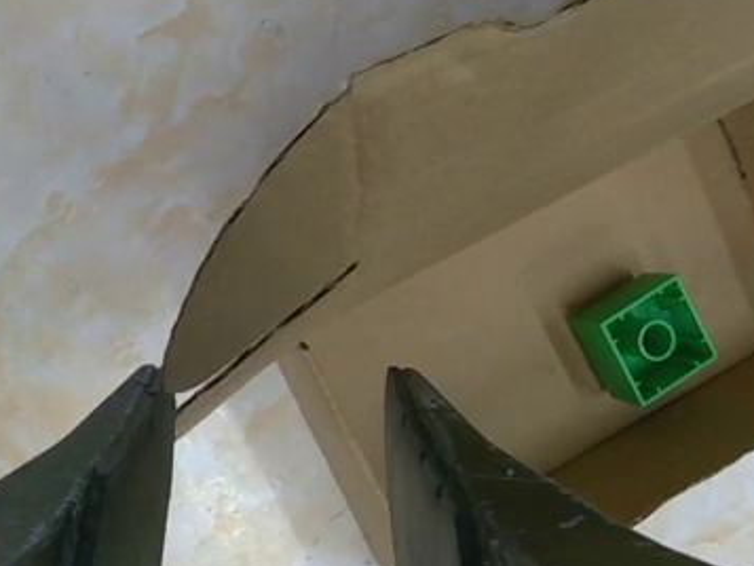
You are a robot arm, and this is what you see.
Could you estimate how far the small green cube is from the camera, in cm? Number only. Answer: 29.3
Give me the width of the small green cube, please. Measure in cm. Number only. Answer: 3.8
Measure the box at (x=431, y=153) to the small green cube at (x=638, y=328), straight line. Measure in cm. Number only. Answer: 19.4
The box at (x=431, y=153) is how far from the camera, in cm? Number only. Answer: 12.7
